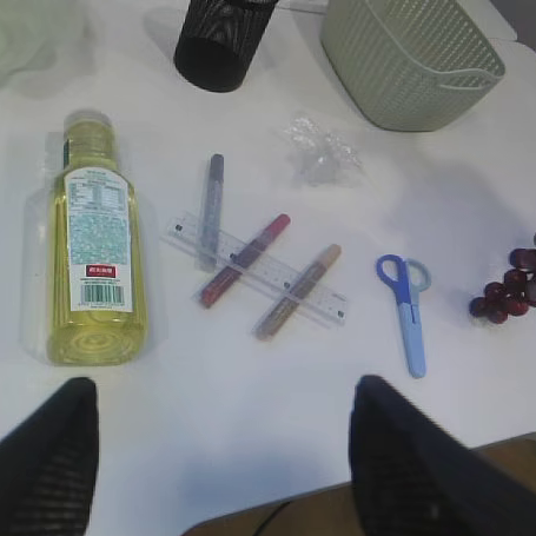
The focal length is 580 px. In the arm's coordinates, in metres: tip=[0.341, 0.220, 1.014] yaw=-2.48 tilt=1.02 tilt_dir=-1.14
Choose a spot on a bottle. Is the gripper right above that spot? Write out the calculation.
Bottle: at (97, 253)
Where the gripper would land: below the image
Offset right in the image ≈ -0.011 m
Offset up in the image ≈ 0.176 m
Image right, in the arm's axes = (cos(yaw), sin(yaw)) = (cos(-2.48), sin(-2.48)) = (-0.789, -0.614)
Image up, in the arm's axes = (-sin(yaw), cos(yaw)) = (0.614, -0.789)
Move = offset right · image right + offset up · image up = -0.011 · (-0.789, -0.614) + 0.176 · (0.614, -0.789) = (0.117, -0.132) m
Target = tip + move = (0.341, 0.220) + (0.117, -0.132) = (0.458, 0.088) m
Length of the move = √(0.117² + (-0.132)²) = 0.176 m
Lined up (within 0.02 m)? 0.176 ≥ 0.02, so no
